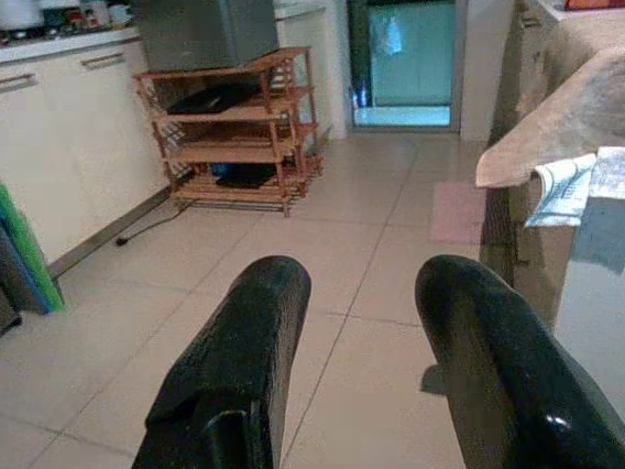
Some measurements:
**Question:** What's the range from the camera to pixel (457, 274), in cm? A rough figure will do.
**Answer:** Maybe 9 cm.

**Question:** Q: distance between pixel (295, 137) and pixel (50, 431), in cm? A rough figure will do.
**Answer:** Estimated: 118 cm.

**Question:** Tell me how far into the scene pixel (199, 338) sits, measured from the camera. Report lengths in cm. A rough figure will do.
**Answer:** 7 cm from the camera.

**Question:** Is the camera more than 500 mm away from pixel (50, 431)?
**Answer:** yes

